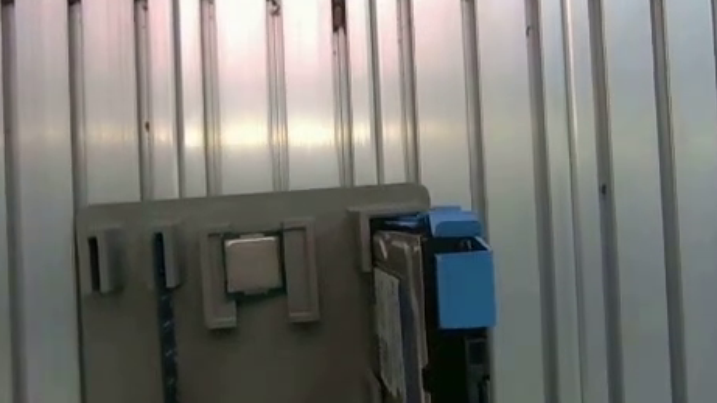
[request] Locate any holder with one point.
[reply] (131, 338)
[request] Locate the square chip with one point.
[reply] (251, 263)
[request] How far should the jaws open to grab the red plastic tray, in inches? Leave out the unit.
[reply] no red plastic tray in this image
